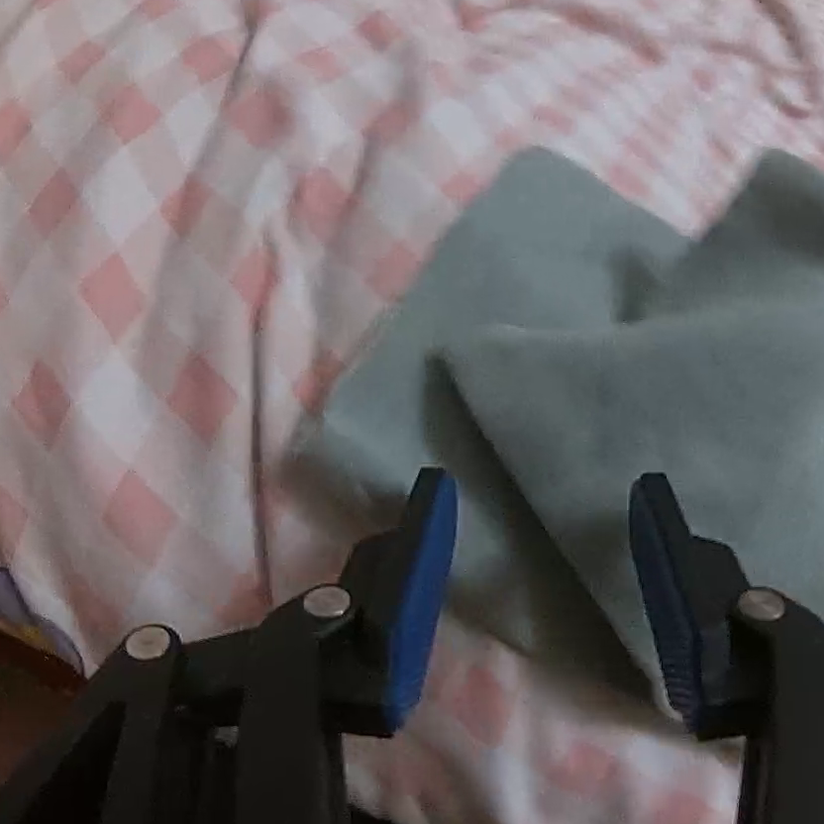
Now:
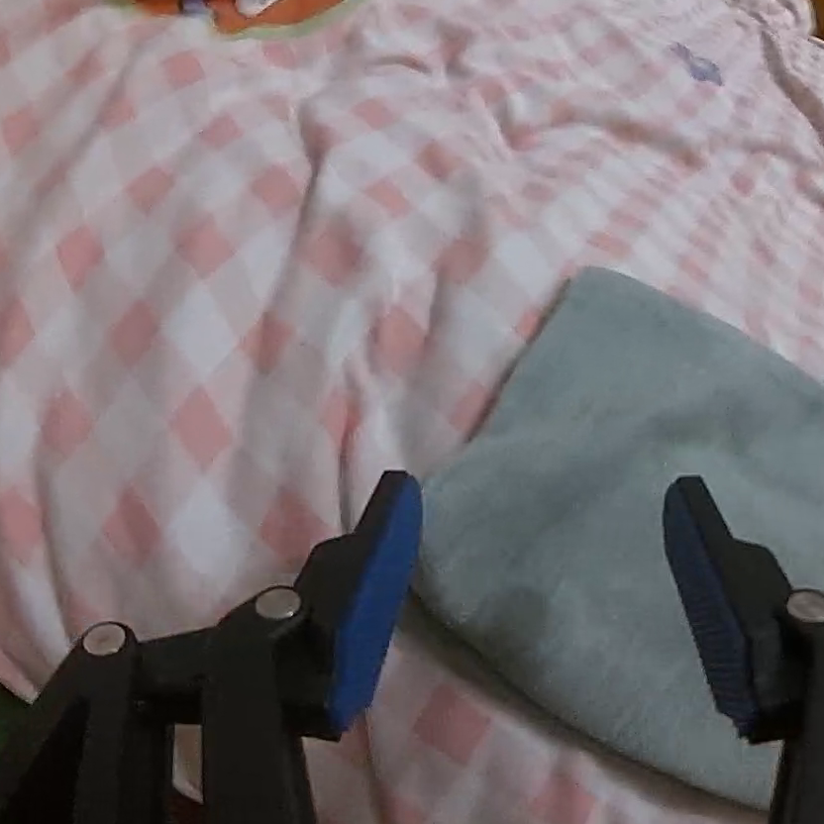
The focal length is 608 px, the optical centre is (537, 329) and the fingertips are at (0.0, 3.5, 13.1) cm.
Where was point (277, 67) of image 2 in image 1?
out of view
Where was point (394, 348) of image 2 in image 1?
[316, 208]
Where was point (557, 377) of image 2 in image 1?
[485, 244]
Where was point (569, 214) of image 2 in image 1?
[514, 87]
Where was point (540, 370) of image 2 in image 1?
[468, 236]
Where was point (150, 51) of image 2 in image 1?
out of view
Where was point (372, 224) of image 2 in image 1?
[302, 87]
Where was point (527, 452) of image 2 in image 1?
[449, 318]
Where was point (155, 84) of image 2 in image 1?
out of view
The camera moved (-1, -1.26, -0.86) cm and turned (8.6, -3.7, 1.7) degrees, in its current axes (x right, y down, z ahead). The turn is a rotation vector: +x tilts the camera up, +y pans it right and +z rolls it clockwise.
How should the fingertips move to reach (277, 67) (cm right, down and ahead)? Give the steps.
Same point in image 1: out of view, so can't triangulate
Depth by eye: about 23.9 cm
Right of the camera: about -11.8 cm
Down from the camera: about -11.9 cm
Offset = (right, down, depth) - fingertips = (-11.8, -11.9, 23.9) - (0.0, 3.5, 13.1) = (-11.8, -15.4, 10.8) cm
Would closing now pinch that exact spot? no
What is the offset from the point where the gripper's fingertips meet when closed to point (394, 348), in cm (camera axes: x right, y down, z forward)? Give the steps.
Same point in image 1: (316, 208)
Lens distortion: too large to triangulate
Depth by eye: about 17.5 cm
Right of the camera = (x - centre x) * depth / focal length = (394 - 537) * 17.5 / 608 = -4.1 cm
Down from the camera = (y - centre y) * depth / focal length = (348 - 329) * 17.5 / 608 = 0.5 cm
Offset = (right, down, depth) - fingertips = (-4.1, 0.5, 17.5) - (0.0, 3.5, 13.1) = (-4.1, -3.0, 4.4) cm
Would closing now pinch that exact spot? no
